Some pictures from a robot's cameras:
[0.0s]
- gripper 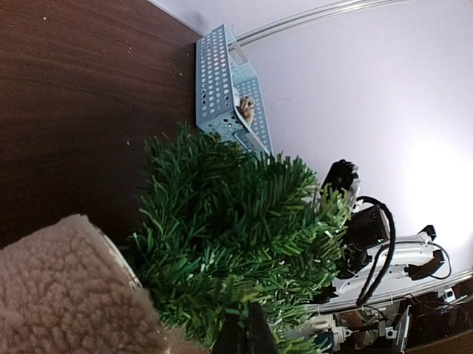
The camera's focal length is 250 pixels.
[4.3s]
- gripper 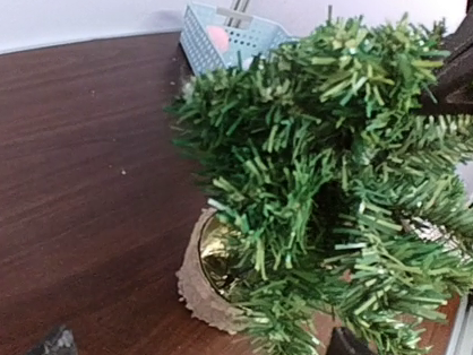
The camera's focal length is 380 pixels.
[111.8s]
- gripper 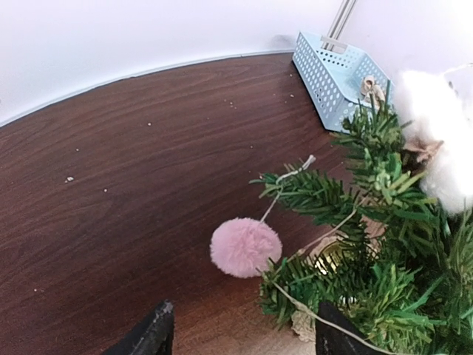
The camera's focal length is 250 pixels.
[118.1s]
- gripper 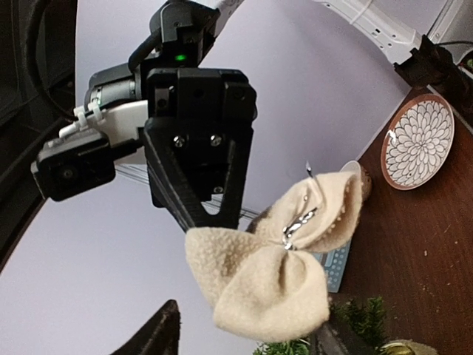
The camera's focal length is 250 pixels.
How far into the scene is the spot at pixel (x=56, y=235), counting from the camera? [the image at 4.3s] Roughly 31.3 cm from the viewpoint.
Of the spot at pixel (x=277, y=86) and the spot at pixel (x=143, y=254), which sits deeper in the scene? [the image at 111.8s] The spot at pixel (x=277, y=86) is further.
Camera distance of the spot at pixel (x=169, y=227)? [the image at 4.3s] I'd say 37.4 cm.
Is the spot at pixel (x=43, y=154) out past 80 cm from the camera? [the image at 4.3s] no
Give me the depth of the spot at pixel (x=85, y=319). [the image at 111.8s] Roughly 18.6 cm.
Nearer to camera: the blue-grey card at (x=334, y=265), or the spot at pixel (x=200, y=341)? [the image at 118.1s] The blue-grey card at (x=334, y=265), by the look of it.
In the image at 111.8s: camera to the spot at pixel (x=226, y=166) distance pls Approximately 32.9 cm.
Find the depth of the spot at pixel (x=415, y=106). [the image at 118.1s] Around 42.9 cm.
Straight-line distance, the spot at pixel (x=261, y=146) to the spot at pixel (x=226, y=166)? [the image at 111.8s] Roughly 7.0 cm in a straight line.
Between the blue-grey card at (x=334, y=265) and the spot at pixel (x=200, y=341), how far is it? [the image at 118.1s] The distance is about 44.4 cm.
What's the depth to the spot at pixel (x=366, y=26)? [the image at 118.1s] Close to 30.3 cm.
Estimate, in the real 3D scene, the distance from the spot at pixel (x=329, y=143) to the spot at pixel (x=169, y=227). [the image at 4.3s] The distance is about 25.5 cm.
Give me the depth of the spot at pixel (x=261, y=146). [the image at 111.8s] I'd say 36.6 cm.
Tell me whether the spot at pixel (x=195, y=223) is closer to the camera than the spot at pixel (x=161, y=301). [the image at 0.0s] no
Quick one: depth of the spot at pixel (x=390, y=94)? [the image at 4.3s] Somewhere near 13.7 cm.
